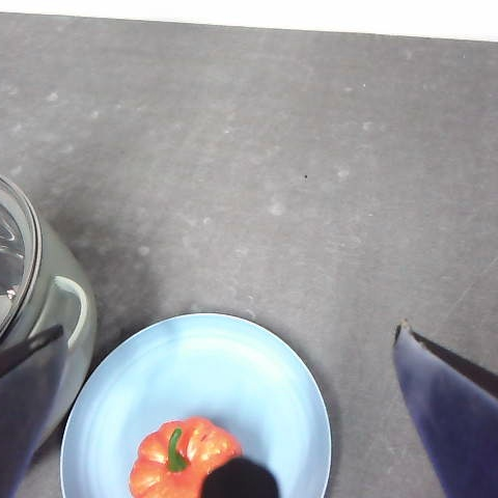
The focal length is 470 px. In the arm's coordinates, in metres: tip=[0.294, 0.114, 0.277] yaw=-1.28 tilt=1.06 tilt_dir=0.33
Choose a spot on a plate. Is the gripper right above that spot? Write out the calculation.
Plate: pixel (203, 375)
Where the gripper would land: below the picture
Offset right in the picture ~ -0.038 m
Offset up in the picture ~ 0.102 m
Picture right, in the arm's axes = (cos(yaw), sin(yaw)) = (cos(-1.28), sin(-1.28)) = (0.287, -0.958)
Picture up, in the arm's axes = (-sin(yaw), cos(yaw)) = (0.958, 0.287)
Move = offset right * picture right + offset up * picture up = -0.038 * (0.287, -0.958) + 0.102 * (0.958, 0.287) = (0.087, 0.066) m
Target = tip + move = (0.294, 0.114) + (0.087, 0.066) = (0.381, 0.180) m
Distance to move = sqrt(0.087**2 + 0.066**2) = 0.109 m
Lined up (within 0.02 m)? 0.109 >= 0.02, so no
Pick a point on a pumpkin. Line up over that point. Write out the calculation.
Pumpkin: pixel (184, 457)
Where the gripper would land: below the picture
Offset right in the picture ~ -0.043 m
Offset up in the picture ~ 0.024 m
Picture right, in the arm's axes = (cos(yaw), sin(yaw)) = (cos(-1.28), sin(-1.28)) = (0.287, -0.958)
Picture up, in the arm's axes = (-sin(yaw), cos(yaw)) = (0.958, 0.287)
Move = offset right * picture right + offset up * picture up = -0.043 * (0.287, -0.958) + 0.024 * (0.958, 0.287) = (0.011, 0.048) m
Target = tip + move = (0.294, 0.114) + (0.011, 0.048) = (0.305, 0.162) m
Distance to move = sqrt(0.011**2 + 0.048**2) = 0.049 m
Lined up before moving (within 0.02 m)? 0.049 >= 0.02, so no
